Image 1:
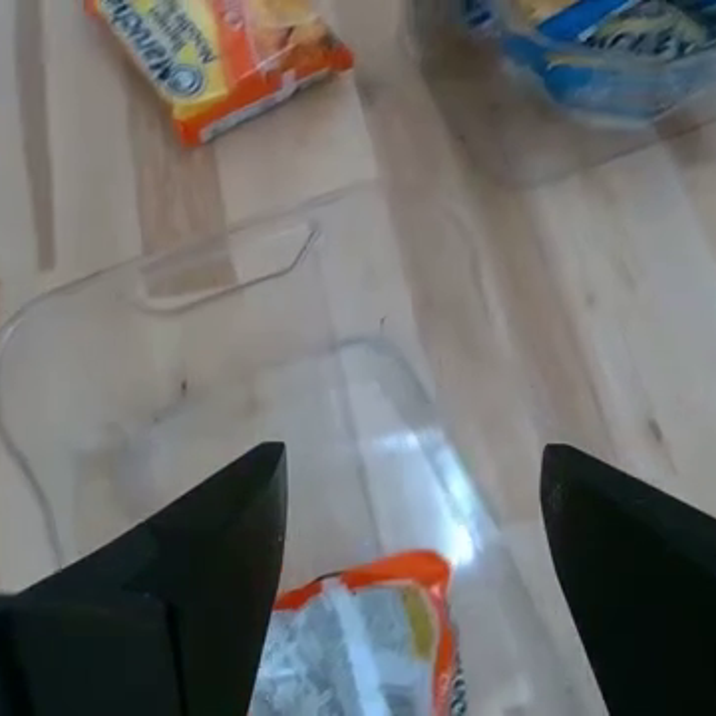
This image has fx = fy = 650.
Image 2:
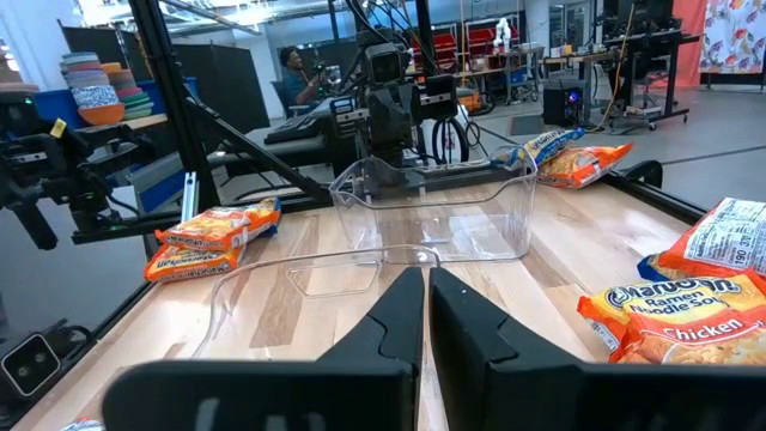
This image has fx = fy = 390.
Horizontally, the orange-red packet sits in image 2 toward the right.
